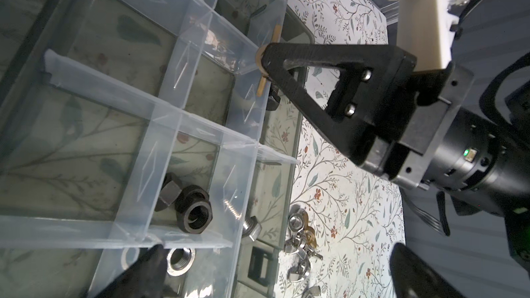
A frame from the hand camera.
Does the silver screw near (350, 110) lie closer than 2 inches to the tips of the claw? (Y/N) N
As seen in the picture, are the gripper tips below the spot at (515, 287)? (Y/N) N
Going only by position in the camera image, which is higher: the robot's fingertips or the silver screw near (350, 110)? the silver screw near (350, 110)
